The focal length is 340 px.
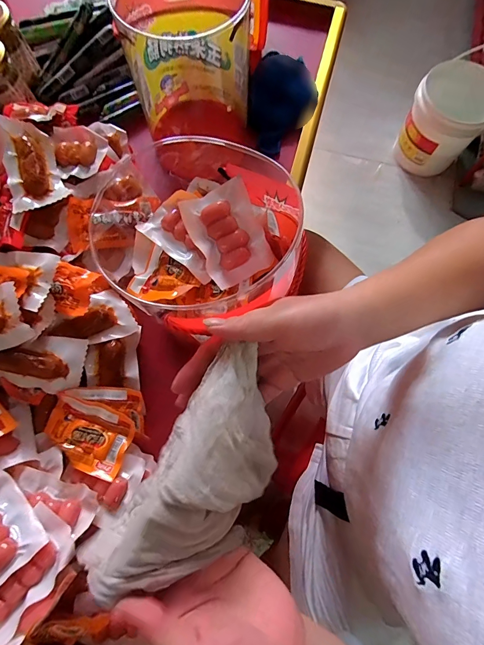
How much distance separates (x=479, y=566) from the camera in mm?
190

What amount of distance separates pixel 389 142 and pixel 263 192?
51.15 inches

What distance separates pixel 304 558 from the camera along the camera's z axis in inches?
19.18

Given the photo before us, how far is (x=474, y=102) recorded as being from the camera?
3.842 ft

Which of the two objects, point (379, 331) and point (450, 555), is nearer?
point (450, 555)

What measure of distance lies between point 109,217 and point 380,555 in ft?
1.414

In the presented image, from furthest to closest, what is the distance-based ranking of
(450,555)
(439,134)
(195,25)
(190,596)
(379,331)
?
(439,134) → (195,25) → (379,331) → (190,596) → (450,555)

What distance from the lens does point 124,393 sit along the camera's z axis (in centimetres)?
36.4

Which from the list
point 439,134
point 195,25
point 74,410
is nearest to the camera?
point 74,410

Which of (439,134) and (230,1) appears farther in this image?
(439,134)

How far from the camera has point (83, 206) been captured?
0.398m

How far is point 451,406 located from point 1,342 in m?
0.394

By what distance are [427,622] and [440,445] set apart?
4.10 inches

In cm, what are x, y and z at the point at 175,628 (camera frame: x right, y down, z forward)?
(-4.0, 18.4, 20.5)

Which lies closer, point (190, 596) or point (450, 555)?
point (450, 555)

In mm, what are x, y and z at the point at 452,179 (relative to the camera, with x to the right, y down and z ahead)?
(780, -530, 1263)

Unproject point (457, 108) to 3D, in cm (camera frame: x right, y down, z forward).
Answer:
(75.2, -74.6, 118.9)

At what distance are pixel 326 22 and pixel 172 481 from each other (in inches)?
28.09

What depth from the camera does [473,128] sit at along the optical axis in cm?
109.6

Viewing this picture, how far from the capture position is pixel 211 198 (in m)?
0.323

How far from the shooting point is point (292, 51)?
60.3cm

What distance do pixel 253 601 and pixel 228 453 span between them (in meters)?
0.104

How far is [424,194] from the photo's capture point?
1.292m
